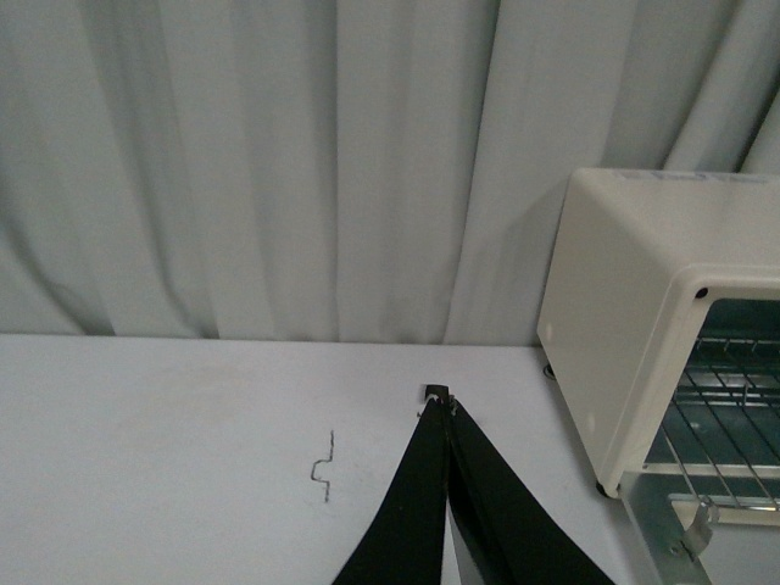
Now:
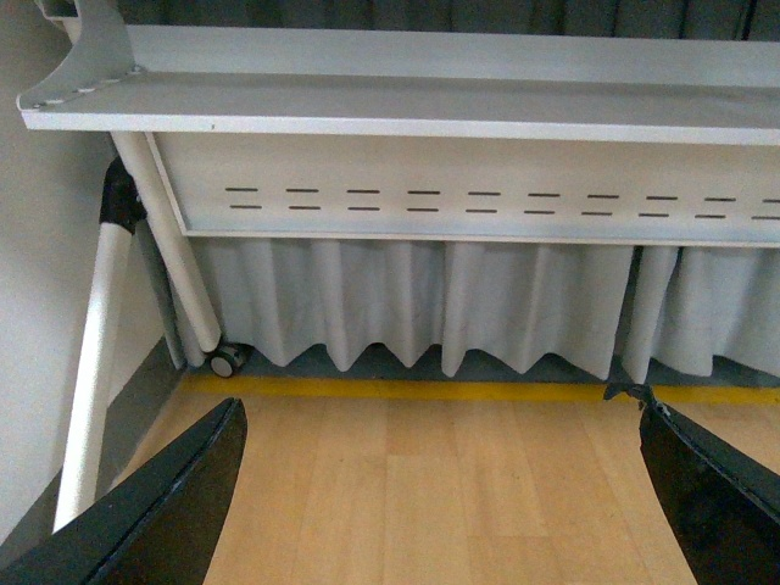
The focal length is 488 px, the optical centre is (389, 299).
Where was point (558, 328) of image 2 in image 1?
hidden
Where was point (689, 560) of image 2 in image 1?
on the gripper
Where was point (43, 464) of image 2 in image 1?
out of view
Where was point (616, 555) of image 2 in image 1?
out of view
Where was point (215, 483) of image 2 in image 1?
on the gripper
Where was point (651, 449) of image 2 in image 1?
on the gripper
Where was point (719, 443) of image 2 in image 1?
on the gripper
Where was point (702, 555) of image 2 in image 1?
on the gripper
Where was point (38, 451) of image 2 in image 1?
out of view
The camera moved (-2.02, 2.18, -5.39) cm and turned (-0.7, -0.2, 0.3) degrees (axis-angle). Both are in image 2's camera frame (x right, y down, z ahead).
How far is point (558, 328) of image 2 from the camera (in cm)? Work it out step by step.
Match in image 1: hidden, so can't triangulate
Depth by eye ≈ 92.0 cm
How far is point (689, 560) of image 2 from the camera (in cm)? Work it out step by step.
Match in image 1: it moves with the camera, so can't triangulate
Depth by eye ≈ 8.4 cm
